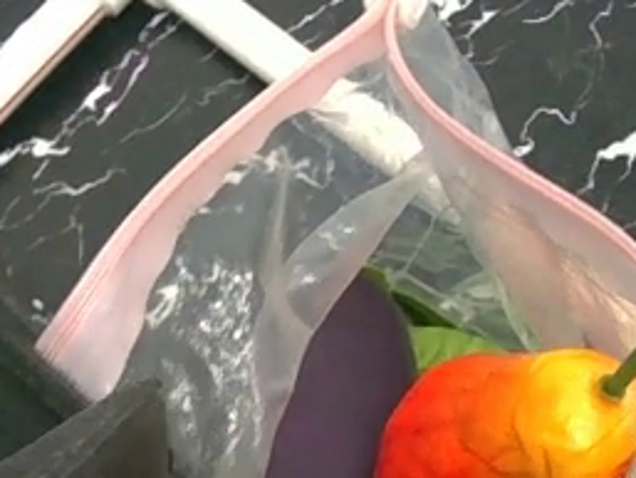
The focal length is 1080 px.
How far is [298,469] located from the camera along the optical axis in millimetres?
238

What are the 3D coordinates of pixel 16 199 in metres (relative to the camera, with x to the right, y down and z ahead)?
(-0.152, -0.020, 0.563)

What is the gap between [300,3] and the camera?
0.56 m

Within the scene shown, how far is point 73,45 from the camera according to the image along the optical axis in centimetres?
58.1

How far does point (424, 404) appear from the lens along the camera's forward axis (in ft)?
0.79

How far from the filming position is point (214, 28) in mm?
552

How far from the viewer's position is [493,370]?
22.7 centimetres

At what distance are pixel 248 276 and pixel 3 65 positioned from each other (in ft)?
1.32

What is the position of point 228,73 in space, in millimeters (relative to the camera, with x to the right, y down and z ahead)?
(-44, -85, 560)

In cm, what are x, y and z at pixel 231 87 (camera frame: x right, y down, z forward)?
(-4.3, -7.7, 55.5)

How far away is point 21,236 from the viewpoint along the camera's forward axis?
0.55 metres

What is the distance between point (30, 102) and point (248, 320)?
412 millimetres

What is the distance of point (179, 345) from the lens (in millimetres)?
193

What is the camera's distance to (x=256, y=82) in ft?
1.81
